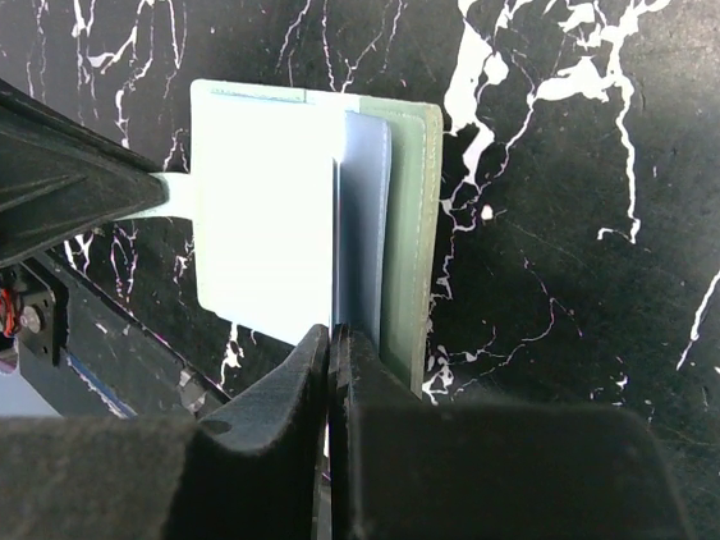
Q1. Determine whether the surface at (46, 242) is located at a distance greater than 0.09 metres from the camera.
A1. yep

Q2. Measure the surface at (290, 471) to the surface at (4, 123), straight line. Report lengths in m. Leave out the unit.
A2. 0.179

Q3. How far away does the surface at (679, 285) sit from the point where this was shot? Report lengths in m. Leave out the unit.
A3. 0.138

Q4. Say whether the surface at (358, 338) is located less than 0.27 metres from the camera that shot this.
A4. yep

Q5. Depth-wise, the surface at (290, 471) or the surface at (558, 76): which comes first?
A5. surface at (290, 471)

